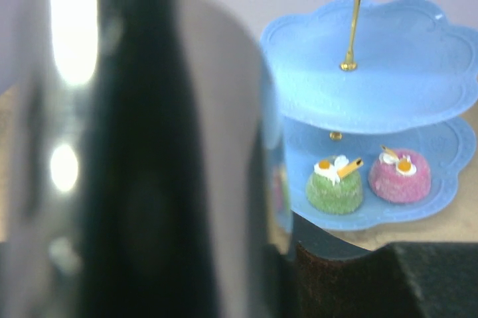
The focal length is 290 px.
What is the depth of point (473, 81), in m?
0.218
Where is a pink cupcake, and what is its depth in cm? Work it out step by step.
Pixel: (400, 171)
Endpoints: (397, 202), (402, 149)
Span in pixels = sqrt((402 - 397)^2 + (202 - 149)^2) = 53 px
True span ≈ 5.3 cm
Distance = focal length * true span / span in pixels = 290 * 5.3 / 53 = 29.0 cm
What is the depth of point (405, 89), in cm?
24.0
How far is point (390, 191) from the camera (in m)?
0.275
